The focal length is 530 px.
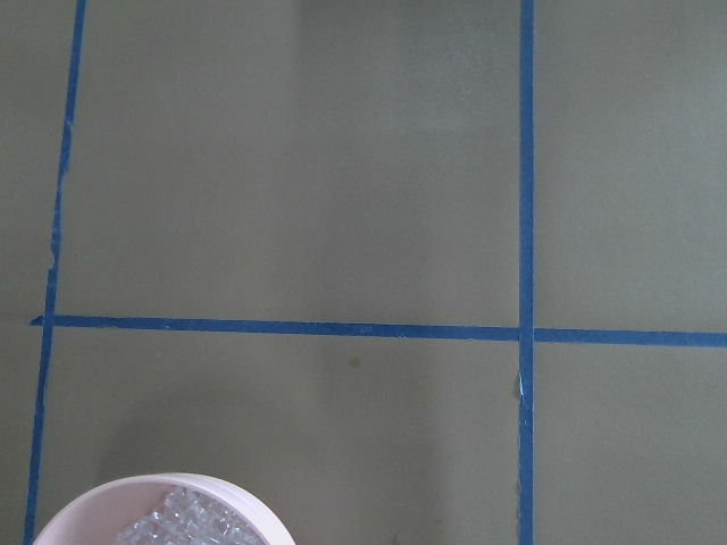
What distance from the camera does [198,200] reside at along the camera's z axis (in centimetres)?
45.1

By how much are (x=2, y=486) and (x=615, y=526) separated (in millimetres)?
498

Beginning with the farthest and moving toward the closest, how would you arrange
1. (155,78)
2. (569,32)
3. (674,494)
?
1. (155,78)
2. (569,32)
3. (674,494)

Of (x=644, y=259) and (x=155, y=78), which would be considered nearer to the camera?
(x=644, y=259)

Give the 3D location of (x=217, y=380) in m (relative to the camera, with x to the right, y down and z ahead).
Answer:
(-0.121, 0.090, 0.430)

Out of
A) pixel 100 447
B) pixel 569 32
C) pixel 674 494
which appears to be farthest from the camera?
pixel 100 447

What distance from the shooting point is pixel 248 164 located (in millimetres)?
447

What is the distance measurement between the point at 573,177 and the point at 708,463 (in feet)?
0.738

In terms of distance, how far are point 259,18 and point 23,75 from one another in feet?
0.775

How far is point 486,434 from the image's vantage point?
0.392m

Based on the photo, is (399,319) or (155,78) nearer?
(399,319)

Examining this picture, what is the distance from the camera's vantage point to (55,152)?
479 millimetres

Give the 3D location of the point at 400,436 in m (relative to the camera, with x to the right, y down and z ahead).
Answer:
(0.027, 0.127, 0.402)

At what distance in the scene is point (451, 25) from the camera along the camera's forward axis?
43.0 cm

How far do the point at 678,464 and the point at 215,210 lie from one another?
404 mm

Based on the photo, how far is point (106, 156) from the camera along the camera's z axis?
47.0 centimetres

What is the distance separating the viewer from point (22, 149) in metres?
0.486

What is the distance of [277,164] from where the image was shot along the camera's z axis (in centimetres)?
44.2

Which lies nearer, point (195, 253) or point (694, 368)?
point (694, 368)

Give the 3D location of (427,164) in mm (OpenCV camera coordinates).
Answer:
(50, -86, 421)

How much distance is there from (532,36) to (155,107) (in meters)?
0.326

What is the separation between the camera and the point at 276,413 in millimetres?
419

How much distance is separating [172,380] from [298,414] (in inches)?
4.40
